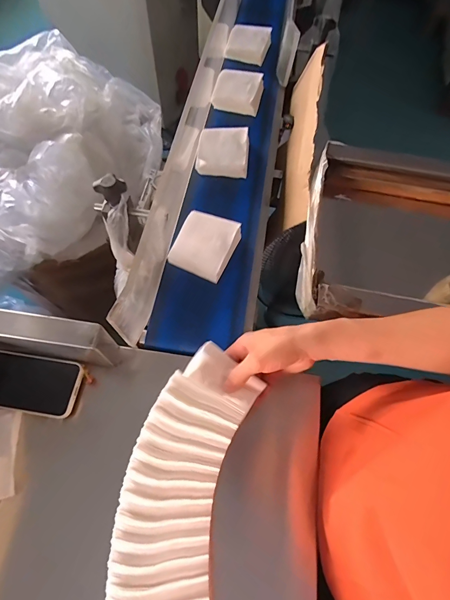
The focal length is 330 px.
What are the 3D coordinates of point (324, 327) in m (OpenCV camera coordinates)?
(0.116, 0.032, 0.389)

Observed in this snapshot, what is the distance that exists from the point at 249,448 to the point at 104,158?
2.808 ft

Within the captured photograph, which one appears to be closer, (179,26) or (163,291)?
(163,291)

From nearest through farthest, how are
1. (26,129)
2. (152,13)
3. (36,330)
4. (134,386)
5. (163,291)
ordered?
(36,330) < (134,386) < (163,291) < (26,129) < (152,13)

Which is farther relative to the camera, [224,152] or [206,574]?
[224,152]

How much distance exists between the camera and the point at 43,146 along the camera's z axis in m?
0.746

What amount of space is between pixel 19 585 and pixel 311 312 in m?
0.498

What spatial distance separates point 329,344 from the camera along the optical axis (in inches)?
15.47

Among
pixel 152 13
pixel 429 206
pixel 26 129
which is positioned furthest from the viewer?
pixel 152 13

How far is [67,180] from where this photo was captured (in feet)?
2.528

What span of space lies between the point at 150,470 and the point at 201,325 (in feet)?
0.775

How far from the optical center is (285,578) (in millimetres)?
626

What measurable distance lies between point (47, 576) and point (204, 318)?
38.9cm

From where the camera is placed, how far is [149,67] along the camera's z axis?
5.349 ft

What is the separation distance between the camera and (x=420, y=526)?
0.227 m

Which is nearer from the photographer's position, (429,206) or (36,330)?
(36,330)

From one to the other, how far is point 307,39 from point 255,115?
0.227 meters

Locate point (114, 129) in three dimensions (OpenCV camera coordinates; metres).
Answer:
(-0.319, -0.495, 0.968)

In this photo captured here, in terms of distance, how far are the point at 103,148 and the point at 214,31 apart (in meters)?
0.406

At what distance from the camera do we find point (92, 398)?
0.476 meters

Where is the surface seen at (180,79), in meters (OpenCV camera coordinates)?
(-0.221, -1.106, 1.676)

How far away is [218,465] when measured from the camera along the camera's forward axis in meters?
0.359

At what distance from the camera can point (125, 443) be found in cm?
48.2
